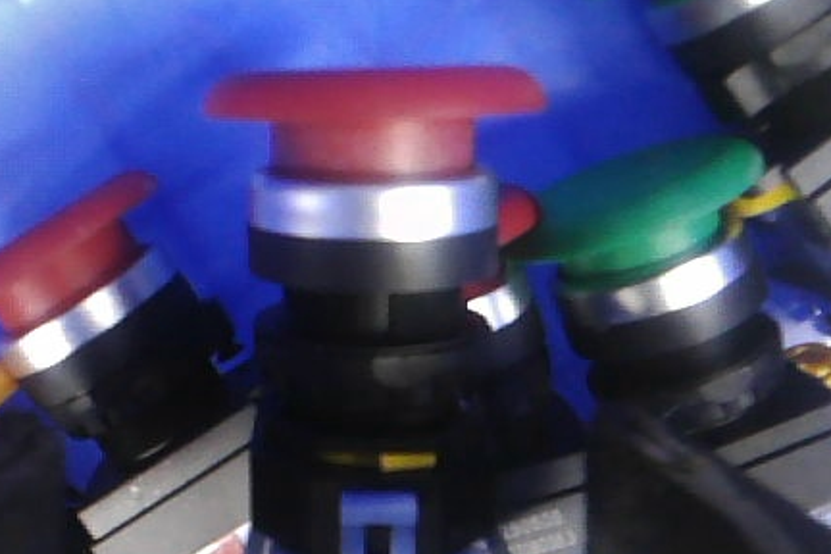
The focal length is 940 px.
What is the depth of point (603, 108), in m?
0.15
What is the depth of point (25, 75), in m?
0.16
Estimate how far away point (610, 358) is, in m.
0.14
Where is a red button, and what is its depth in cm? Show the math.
Location: (83, 249)
Edges: (30, 229), (76, 302)
Size in pixels = √((76 − 30)² + (302 − 229)²) = 86 px
True size ≈ 1.2 cm
Depth = focal length × true size / size in pixels = 940 × 1.2 / 86 = 13.1 cm
